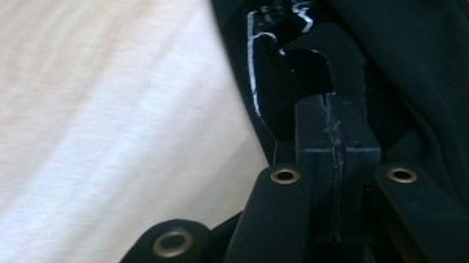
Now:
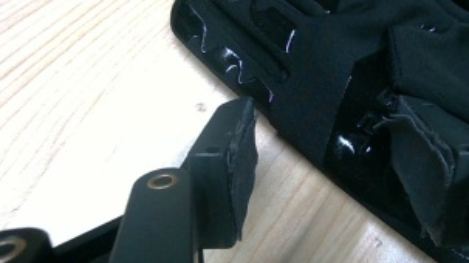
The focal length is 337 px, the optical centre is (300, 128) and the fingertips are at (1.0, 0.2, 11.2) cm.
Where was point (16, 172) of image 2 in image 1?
[77, 63]
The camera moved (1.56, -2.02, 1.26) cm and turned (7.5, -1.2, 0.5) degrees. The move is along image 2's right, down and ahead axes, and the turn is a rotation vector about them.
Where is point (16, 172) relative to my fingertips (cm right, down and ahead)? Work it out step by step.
Same point in image 1: (77, 63)
Lens distortion: small
Corrected for the turn = (77, 63) rotated by (-7.5, 1.2, -0.5) degrees = (90, 110)
Shift in x = 90 - 16 = 74 px
Pixels from centre = 90 - 300 = -210 px
Depth = (focal length * move right - pixels from centre * move ahead) / shift = (337 * 1.56 - (-210) * 1.26) / 74 = (525.72 - (-264.6)) / 74 = 790.32 / 74 = 10.7 cm
Right of the camera = (x - centre x) * depth / focal length = (16 - 300) * 10.7 / 337 = -9.0 cm
Down from the camera = (y - centre y) * depth / focal length = (172 - 128) * 10.7 / 337 = 1.4 cm
From the fingertips = (right, down, depth) - fingertips = (-9.0, 1.4, 10.7) - (1.0, 0.2, 11.2) = (-10.0, 1.2, -0.5) cm
Between the fingers? no
